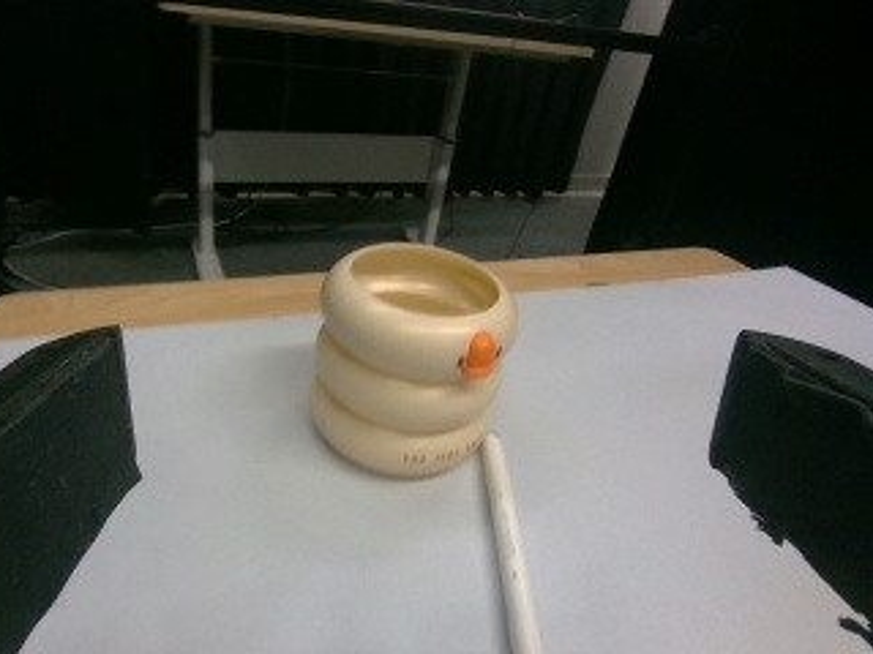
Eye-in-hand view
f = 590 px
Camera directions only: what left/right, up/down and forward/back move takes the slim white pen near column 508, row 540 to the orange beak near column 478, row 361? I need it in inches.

left by 0.6 inches, up by 3.4 inches, back by 0.3 inches

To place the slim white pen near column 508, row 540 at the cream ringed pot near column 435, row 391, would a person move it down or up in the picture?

up

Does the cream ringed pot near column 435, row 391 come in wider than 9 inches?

no

